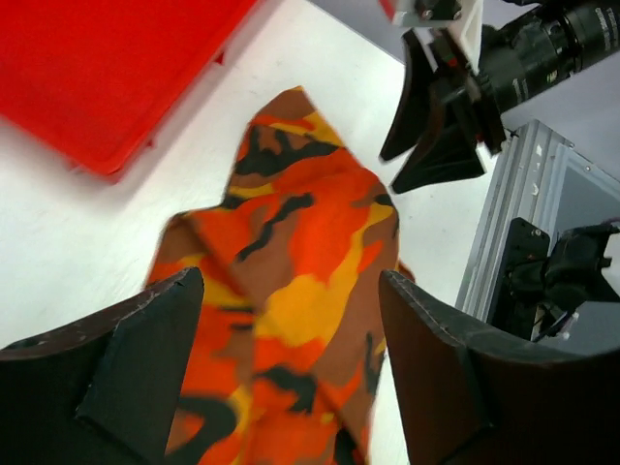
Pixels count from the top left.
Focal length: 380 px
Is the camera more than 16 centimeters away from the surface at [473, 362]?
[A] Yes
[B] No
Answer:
B
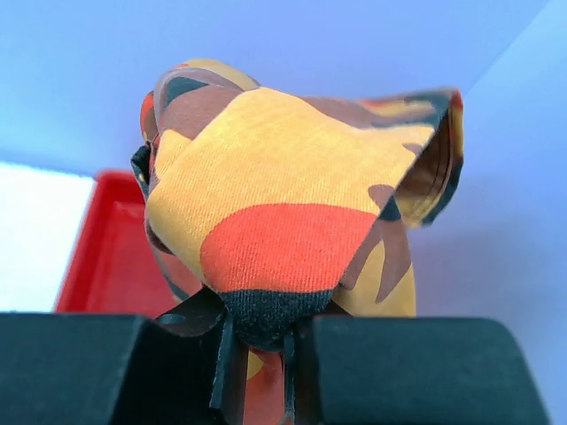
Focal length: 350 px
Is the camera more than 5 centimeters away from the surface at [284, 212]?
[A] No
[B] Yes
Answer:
B
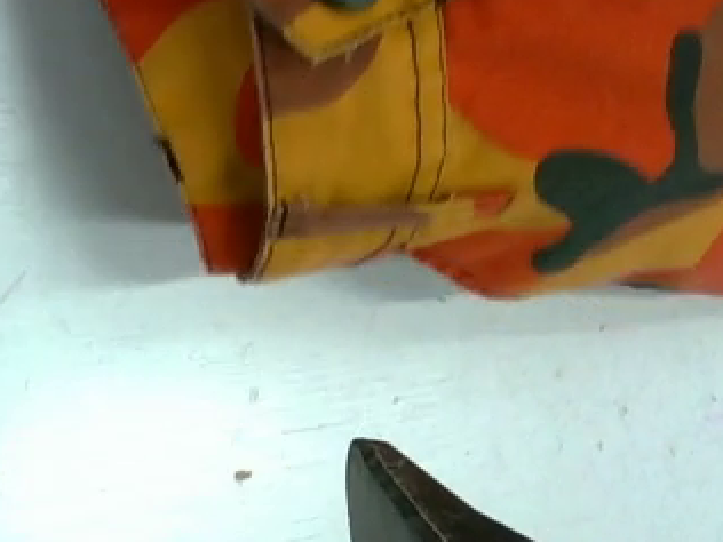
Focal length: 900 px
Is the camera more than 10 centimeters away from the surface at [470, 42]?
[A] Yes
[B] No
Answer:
A
